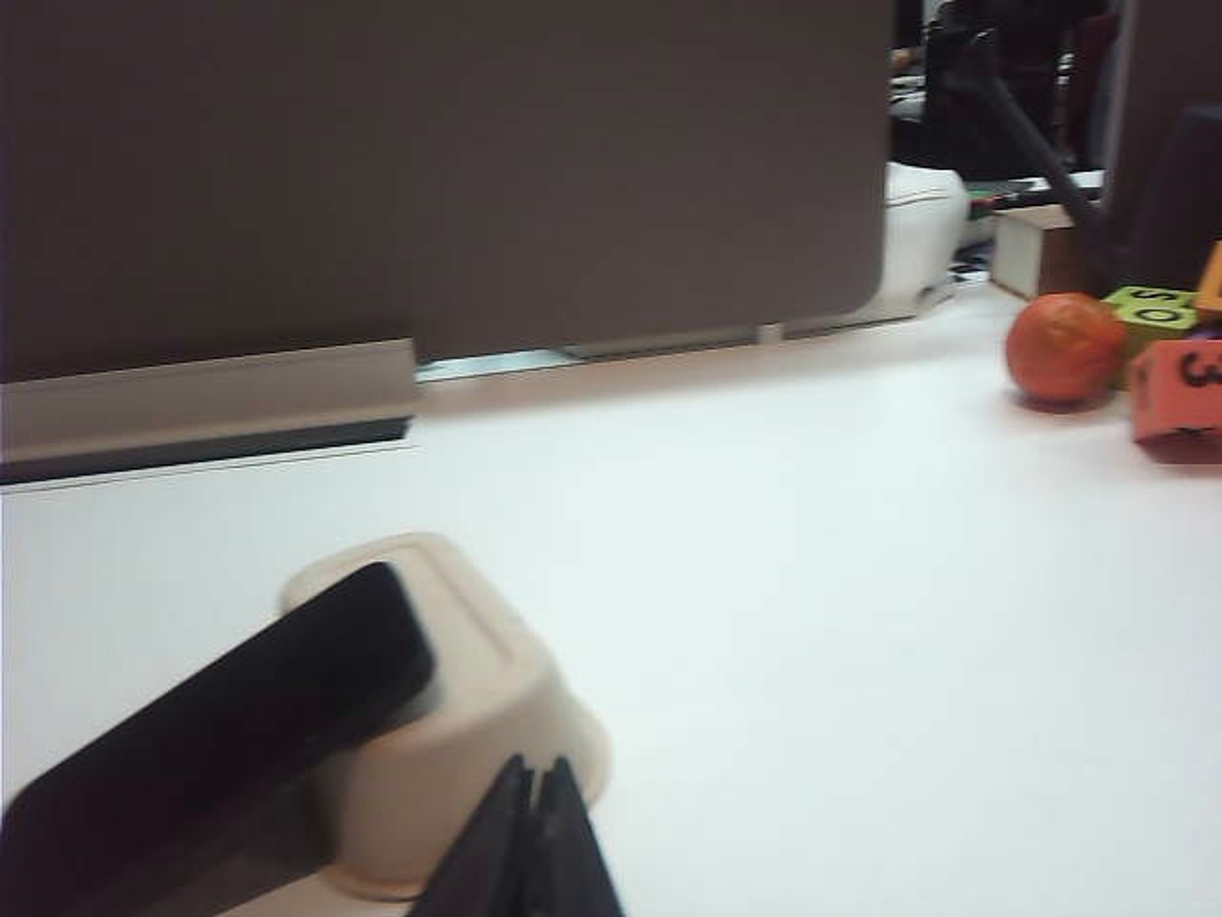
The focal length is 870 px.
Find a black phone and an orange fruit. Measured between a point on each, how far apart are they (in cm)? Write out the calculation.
Black phone: pixel (149, 803), depth ≈ 29.4 cm
Orange fruit: pixel (1066, 339), depth ≈ 58.8 cm
Offset in the image plane ≈ 49.9 cm
Depth offset = 58.8 - 29.4 = 29.4 cm
Straight-line distance = √(offset in the image plane² + depth offset²) = √(49.9² + 29.4²) = 57.9 cm
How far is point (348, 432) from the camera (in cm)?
70.2
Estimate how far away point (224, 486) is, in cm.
62.7
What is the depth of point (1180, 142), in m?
0.662
